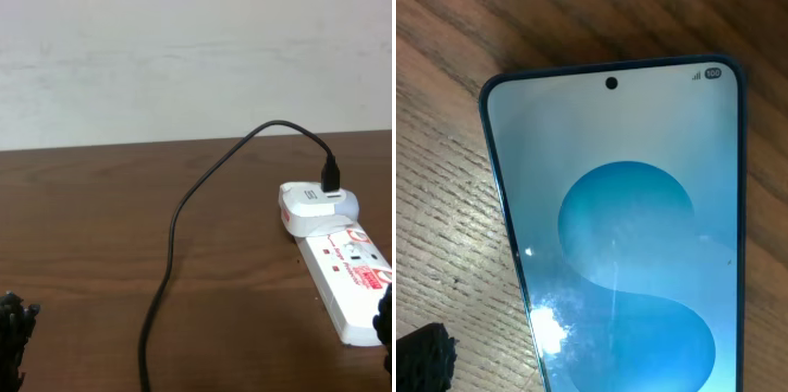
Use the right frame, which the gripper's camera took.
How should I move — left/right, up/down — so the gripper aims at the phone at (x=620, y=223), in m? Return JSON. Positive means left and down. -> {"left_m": 0.006, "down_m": -0.014}
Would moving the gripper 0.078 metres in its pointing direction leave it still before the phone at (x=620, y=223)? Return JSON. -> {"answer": false}
